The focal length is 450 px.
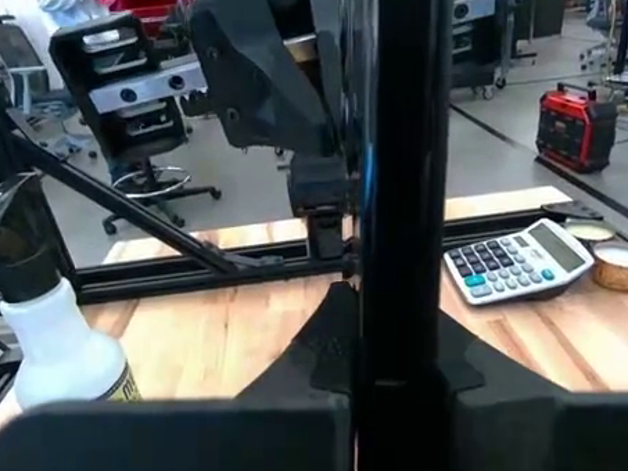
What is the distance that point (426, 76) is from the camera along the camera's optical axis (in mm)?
56

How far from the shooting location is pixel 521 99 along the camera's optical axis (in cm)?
400.5

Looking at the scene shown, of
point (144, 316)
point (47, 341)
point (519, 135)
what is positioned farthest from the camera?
point (519, 135)

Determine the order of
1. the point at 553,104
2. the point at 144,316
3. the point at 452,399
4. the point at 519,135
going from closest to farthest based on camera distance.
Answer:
1. the point at 452,399
2. the point at 144,316
3. the point at 553,104
4. the point at 519,135

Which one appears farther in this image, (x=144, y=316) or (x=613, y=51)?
(x=613, y=51)

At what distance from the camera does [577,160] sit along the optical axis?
238.4 cm

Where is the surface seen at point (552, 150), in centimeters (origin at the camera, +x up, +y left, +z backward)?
(50.0, -139.9, -257.5)

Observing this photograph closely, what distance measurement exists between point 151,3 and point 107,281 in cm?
52.3

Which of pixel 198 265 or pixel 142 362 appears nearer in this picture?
pixel 142 362

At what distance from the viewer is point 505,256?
1.768ft

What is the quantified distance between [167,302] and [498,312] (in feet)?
1.319

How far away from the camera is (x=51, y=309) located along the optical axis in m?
0.273

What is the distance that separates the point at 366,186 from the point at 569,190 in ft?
8.483

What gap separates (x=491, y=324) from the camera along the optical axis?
46.8 cm

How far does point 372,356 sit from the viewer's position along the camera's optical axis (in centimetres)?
6.4

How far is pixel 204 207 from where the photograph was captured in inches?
99.92

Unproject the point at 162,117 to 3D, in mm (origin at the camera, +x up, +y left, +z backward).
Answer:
(52, 66, -198)

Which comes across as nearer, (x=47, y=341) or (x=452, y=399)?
(x=452, y=399)

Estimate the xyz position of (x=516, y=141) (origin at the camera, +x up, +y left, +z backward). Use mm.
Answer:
(640, -1385, -3015)

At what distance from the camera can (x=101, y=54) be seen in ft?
0.586

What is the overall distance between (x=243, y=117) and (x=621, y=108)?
3.994 m

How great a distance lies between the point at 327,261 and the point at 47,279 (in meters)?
0.373

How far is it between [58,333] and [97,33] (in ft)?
0.616
